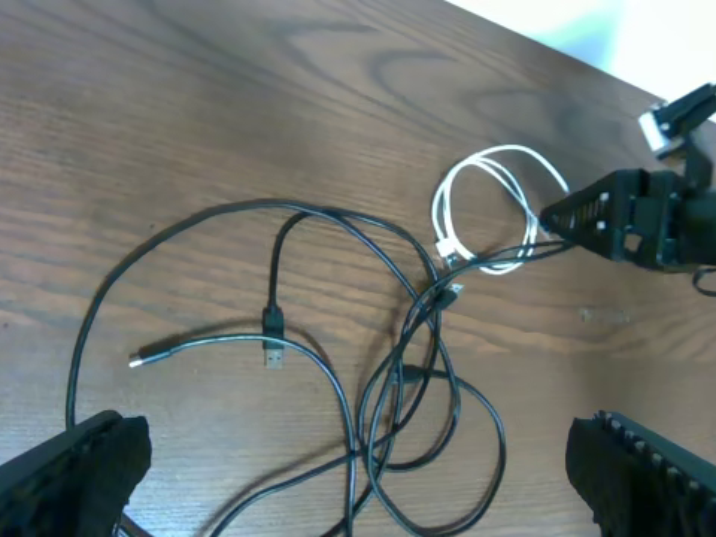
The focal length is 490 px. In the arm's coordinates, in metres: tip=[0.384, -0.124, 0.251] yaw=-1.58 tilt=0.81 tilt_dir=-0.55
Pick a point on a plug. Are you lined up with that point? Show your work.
Plug: at (273, 319)
Where the gripper would land if it went straight down: (171, 393)
Error right in the picture ≈ 0.066 m
Error up in the picture ≈ 0.052 m
Picture right, in the arm's axes = (cos(yaw), sin(yaw)) = (cos(-1.58), sin(-1.58)) = (-0.009, -1.000)
Picture up, in the arm's axes = (-sin(yaw), cos(yaw)) = (1.000, -0.009)
Move = error right * picture right + error up * picture up = 0.066 * (-0.009, -1.000) + 0.052 * (1.000, -0.009) = (0.051, -0.066) m
Goal = tip + move = (0.384, -0.124) + (0.051, -0.066) = (0.435, -0.190) m
Distance to move = sqrt(0.051^2 + (-0.066)^2) = 0.083 m
Lined up (within 0.02 m)? 0.083 >= 0.02, so no
